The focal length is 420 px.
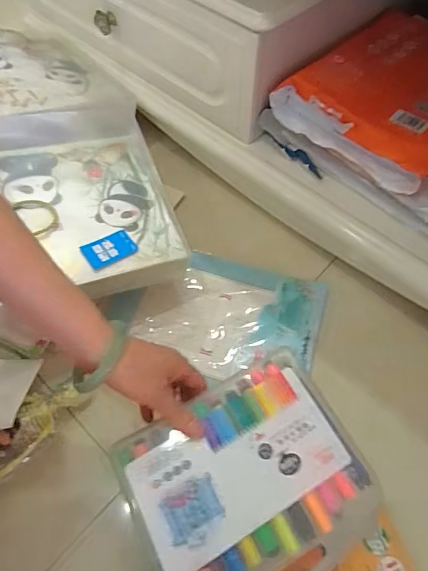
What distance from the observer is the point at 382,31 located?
2.015ft

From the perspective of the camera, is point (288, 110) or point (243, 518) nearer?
point (243, 518)

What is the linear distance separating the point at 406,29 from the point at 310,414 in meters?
0.61

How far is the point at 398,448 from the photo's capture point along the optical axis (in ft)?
1.65

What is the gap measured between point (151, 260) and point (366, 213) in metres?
0.29

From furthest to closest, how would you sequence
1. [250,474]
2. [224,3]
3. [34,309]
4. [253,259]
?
[253,259] > [224,3] > [250,474] > [34,309]

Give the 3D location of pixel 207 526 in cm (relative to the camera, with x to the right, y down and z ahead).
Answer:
(-0.4, 20.1, 37.3)

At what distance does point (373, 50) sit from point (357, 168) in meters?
0.21

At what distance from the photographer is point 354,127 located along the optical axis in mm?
506

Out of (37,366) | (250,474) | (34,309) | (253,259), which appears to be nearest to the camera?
(34,309)

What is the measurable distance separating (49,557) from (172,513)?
0.623ft

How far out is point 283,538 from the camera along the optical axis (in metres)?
0.37

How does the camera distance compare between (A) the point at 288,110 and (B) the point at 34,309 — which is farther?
(A) the point at 288,110

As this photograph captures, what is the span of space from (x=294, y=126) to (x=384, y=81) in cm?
14.4

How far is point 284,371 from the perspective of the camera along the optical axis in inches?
16.67

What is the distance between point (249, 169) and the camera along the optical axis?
25.20 inches

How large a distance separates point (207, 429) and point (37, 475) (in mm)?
235

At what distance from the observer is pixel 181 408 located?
1.305 feet

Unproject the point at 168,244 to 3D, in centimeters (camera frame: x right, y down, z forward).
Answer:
(-5.7, -5.5, 54.4)

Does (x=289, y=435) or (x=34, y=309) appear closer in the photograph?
(x=34, y=309)

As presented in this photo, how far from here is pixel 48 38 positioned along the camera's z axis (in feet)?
2.48

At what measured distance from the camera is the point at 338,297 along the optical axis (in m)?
0.62

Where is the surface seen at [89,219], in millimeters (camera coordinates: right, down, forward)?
(-156, -86, 541)
